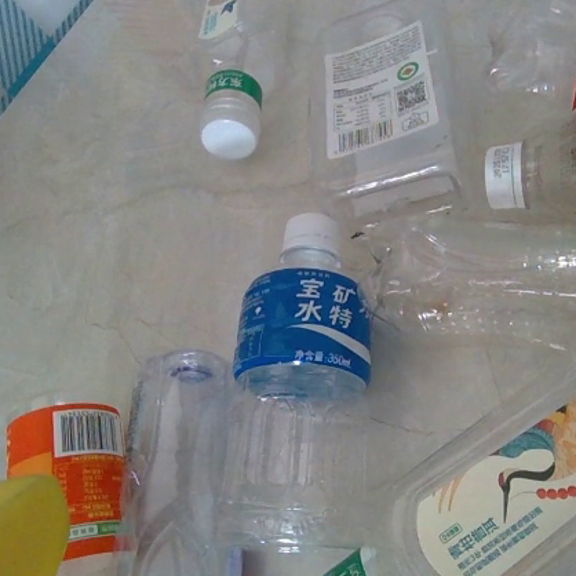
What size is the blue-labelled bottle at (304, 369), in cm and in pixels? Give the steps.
Actual size ≈ 15.9 cm
Edge pixels: (287, 551), (320, 215)
Apparent size = √((320 − 287)² + (551 − 215)²) = 338 px
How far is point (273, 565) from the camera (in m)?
0.25
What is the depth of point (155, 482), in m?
0.25
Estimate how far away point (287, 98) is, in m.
0.41
